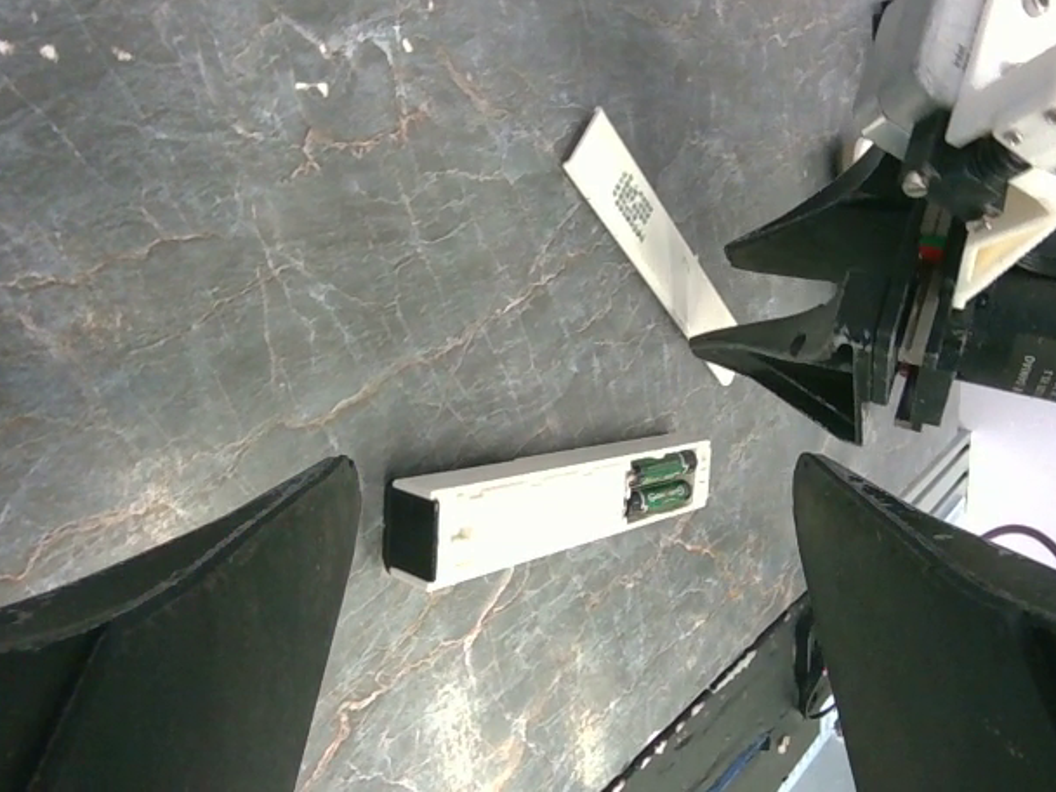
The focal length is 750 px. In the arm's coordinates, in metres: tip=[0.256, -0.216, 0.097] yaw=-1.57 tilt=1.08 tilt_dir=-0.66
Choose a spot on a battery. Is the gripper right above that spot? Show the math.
Battery: at (666, 497)
Where the gripper would land: (331, 422)
Gap right in the image ≈ 0.133 m
Gap up in the image ≈ -0.046 m
Image right, in the arm's axes = (cos(yaw), sin(yaw)) = (cos(-1.57), sin(-1.57)) = (0.001, -1.000)
Image up, in the arm's axes = (-sin(yaw), cos(yaw)) = (1.000, 0.001)
Move = gap right * image right + gap up * image up = 0.133 * (0.001, -1.000) + (-0.046) * (1.000, 0.001) = (-0.046, -0.133) m
Goal = tip + move = (0.256, -0.216) + (-0.046, -0.133) = (0.210, -0.349) m
Distance to move = sqrt((-0.046)^2 + (-0.133)^2) = 0.141 m
Lined up (within 0.02 m)? 0.141 >= 0.02, so no
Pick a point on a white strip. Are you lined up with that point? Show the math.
White strip: at (610, 179)
Where the gripper would land: (331, 422)
Gap right in the image ≈ 0.113 m
Gap up in the image ≈ 0.077 m
Image right, in the arm's axes = (cos(yaw), sin(yaw)) = (cos(-1.57), sin(-1.57)) = (0.001, -1.000)
Image up, in the arm's axes = (-sin(yaw), cos(yaw)) = (1.000, 0.001)
Move = gap right * image right + gap up * image up = 0.113 * (0.001, -1.000) + 0.077 * (1.000, 0.001) = (0.077, -0.113) m
Goal = tip + move = (0.256, -0.216) + (0.077, -0.113) = (0.333, -0.329) m
Distance to move = sqrt(0.077^2 + (-0.113)^2) = 0.137 m
Lined up (within 0.02 m)? 0.137 >= 0.02, so no
